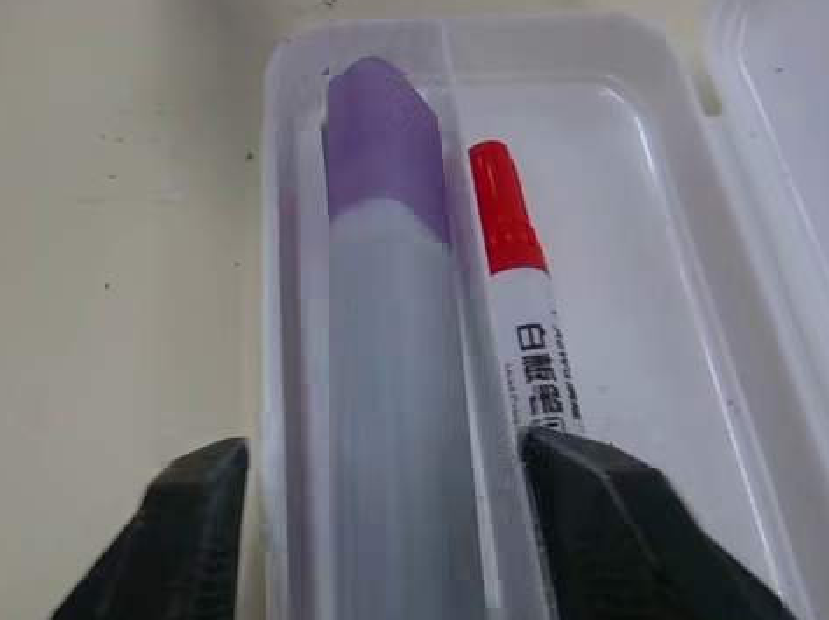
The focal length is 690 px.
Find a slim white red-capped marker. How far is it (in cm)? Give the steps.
Pixel: (524, 298)
Edge pixels: (488, 295), (551, 281)
Size in the image = √((551 - 488)² + (295 - 281)²) = 65 px
Actual size ≈ 1.2 cm
Depth = focal length × actual size / size in the image = 690 × 1.2 / 65 = 12.7 cm
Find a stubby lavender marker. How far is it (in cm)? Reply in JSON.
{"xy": [391, 472], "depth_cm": 10.2}
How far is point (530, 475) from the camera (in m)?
0.105
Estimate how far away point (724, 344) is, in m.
0.133
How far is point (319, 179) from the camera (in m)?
0.146
